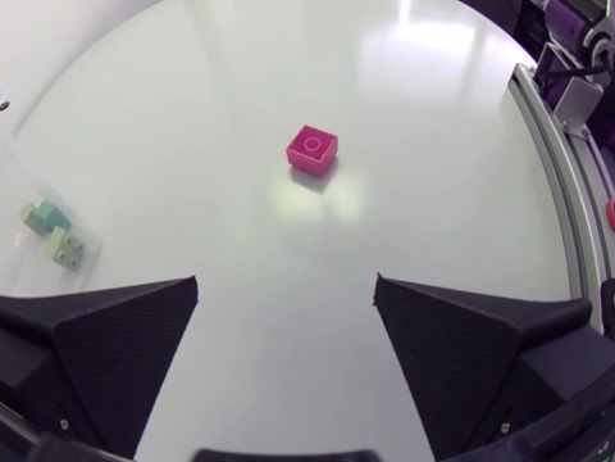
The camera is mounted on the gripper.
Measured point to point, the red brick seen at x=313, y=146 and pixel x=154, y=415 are 250mm apart.
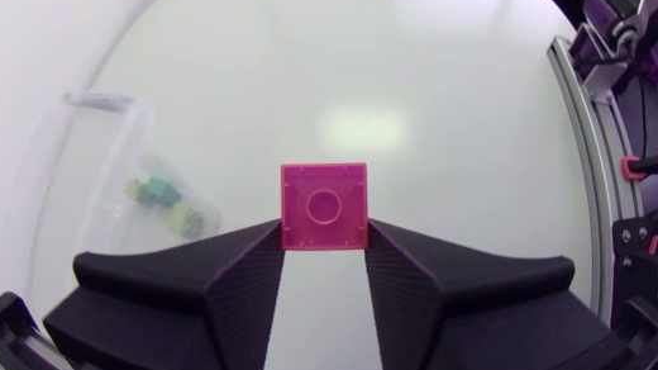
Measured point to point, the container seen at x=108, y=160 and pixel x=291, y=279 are 198mm apart.
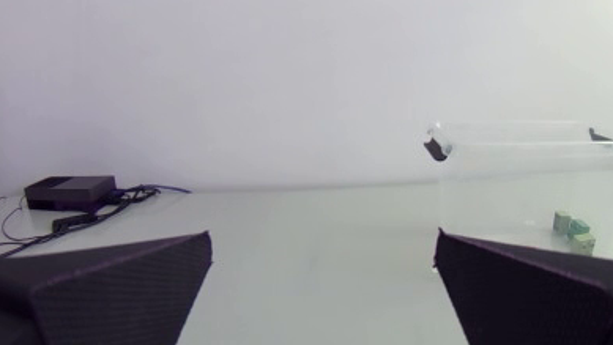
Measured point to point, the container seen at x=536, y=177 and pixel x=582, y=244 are 140mm apart.
